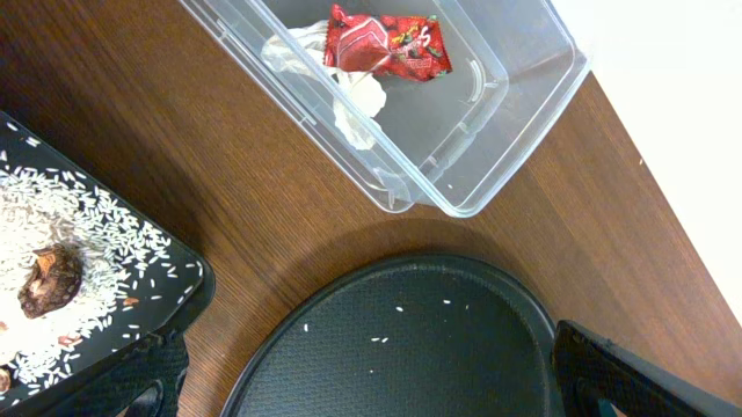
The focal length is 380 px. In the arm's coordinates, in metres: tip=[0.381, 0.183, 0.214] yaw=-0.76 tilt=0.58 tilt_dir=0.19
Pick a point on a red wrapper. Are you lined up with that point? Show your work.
Red wrapper: pixel (390, 45)
Spot straight below the gripper: (273, 251)
Gap right in the picture ≈ 0.086 m
Gap up in the picture ≈ 0.169 m
Picture right, in the arm's axes = (cos(yaw), sin(yaw)) = (cos(-0.76), sin(-0.76)) = (0.725, -0.689)
Picture up, in the arm's axes = (-sin(yaw), cos(yaw)) = (0.689, 0.725)
Move = gap right × picture right + gap up × picture up = 0.086 × (0.725, -0.689) + 0.169 × (0.689, 0.725) = (0.179, 0.063) m
New position = tip + move = (0.381, 0.183) + (0.179, 0.063) = (0.560, 0.246) m
Length of the move = √(0.179² + 0.063²) = 0.190 m
Lined up (within 0.02 m)? 0.190 ≥ 0.02, so no
